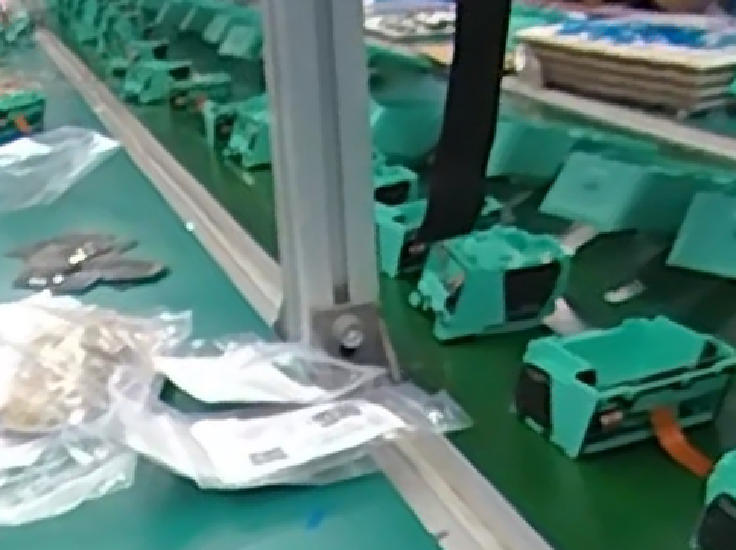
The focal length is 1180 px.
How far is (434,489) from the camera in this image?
480mm

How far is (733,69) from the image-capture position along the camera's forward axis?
3.530ft

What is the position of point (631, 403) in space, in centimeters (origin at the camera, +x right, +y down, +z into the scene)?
(11.0, 5.3, 49.8)

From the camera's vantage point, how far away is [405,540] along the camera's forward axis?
44.4 cm

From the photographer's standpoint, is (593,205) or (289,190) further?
(593,205)

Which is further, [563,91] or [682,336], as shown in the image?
[563,91]

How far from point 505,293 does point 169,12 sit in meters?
1.610

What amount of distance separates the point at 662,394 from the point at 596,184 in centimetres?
29.0

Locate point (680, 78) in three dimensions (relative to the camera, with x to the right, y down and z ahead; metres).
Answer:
(0.291, -0.184, 1.118)

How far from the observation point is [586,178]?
77.6 cm

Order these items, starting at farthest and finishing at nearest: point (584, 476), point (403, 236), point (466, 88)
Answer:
point (403, 236)
point (584, 476)
point (466, 88)

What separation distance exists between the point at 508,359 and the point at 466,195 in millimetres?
206

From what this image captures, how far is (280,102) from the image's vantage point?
56.0cm

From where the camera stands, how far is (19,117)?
1.250m

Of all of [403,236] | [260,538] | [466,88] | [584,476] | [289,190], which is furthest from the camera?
[403,236]

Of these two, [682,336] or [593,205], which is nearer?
[682,336]

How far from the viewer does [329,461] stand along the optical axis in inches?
19.17

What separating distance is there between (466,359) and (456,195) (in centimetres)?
20.8

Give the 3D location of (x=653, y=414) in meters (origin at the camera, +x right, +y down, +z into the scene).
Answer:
(0.121, 0.059, 0.508)

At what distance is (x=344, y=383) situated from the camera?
0.559 m

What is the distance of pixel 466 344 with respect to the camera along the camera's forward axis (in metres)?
0.636

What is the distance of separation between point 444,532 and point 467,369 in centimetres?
19.2

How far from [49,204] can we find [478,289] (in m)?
0.454
